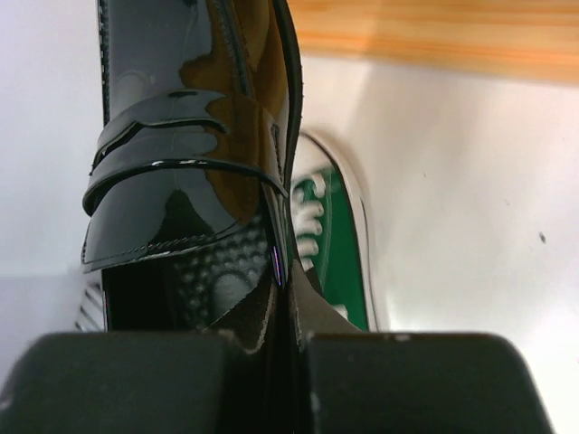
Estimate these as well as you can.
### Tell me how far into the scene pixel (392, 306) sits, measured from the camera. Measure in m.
I'd estimate 0.319 metres.

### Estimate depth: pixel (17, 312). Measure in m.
Depth: 0.514 metres.

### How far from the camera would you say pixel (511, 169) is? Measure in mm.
Approximately 277 millimetres.

